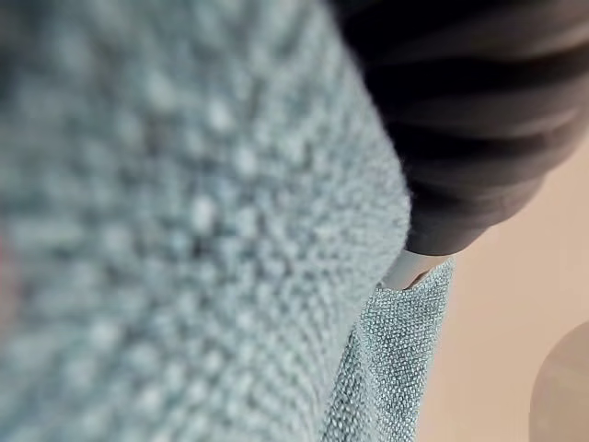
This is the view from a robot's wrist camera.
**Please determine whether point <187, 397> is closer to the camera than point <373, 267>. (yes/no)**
Yes

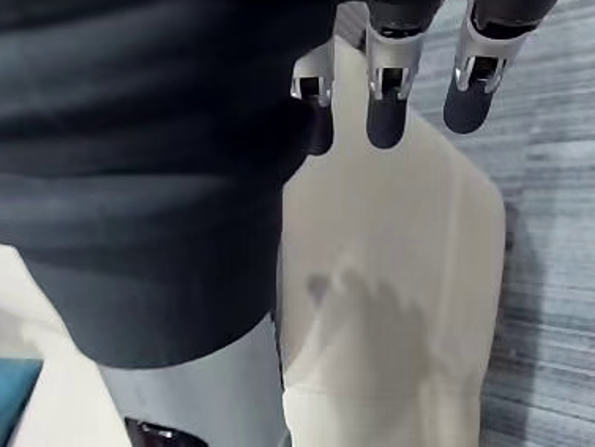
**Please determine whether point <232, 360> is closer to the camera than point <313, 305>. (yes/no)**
Yes

